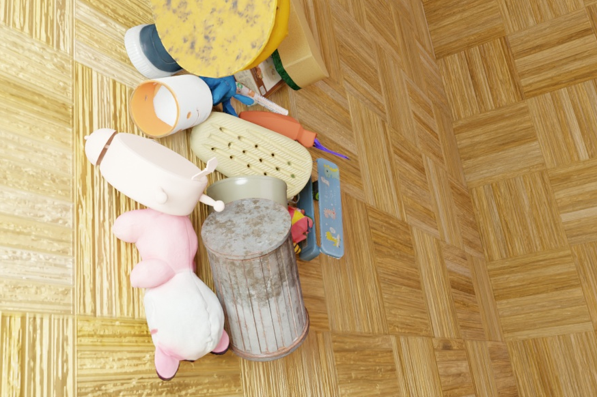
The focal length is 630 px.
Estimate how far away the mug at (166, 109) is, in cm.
92.1
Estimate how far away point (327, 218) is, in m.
1.214
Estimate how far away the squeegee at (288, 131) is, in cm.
118.0
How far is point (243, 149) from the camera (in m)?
1.038
